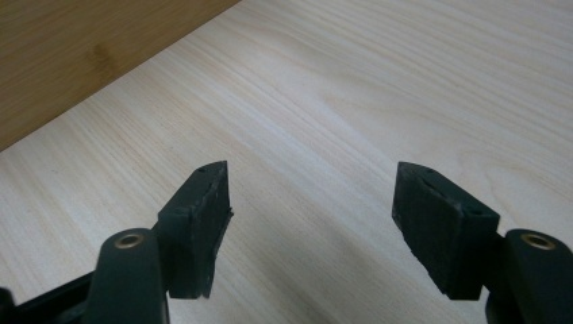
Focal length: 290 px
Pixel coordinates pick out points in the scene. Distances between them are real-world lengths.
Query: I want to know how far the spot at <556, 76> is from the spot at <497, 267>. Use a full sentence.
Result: distance from the spot at <556, 76> to the spot at <497, 267> is roughly 6.7 in
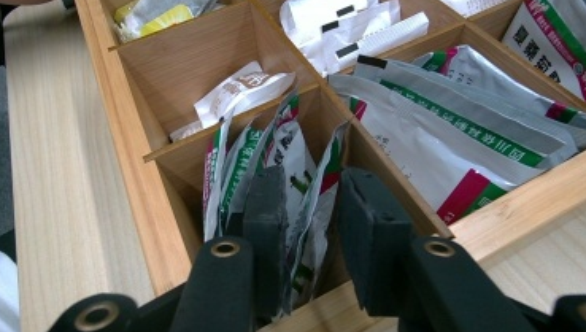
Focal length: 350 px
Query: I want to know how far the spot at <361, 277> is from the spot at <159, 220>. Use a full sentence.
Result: distance from the spot at <361, 277> to the spot at <159, 220> is roughly 2.5 in
